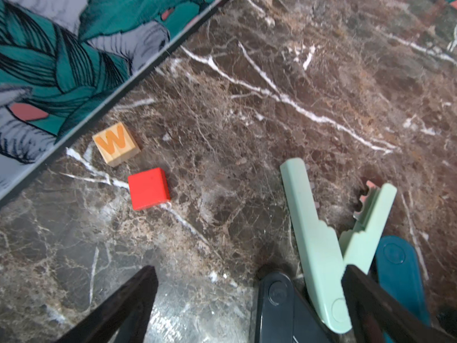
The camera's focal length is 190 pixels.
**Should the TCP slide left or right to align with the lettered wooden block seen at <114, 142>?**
left

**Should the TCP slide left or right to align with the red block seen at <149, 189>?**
left

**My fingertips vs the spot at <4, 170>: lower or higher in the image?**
lower

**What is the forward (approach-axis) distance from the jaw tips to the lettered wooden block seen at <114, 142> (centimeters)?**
11.2

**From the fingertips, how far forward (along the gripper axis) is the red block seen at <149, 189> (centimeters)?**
8.6

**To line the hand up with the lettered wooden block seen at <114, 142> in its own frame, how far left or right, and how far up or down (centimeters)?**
12.7 to the left, 2.4 up

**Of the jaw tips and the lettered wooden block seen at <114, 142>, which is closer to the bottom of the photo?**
the jaw tips

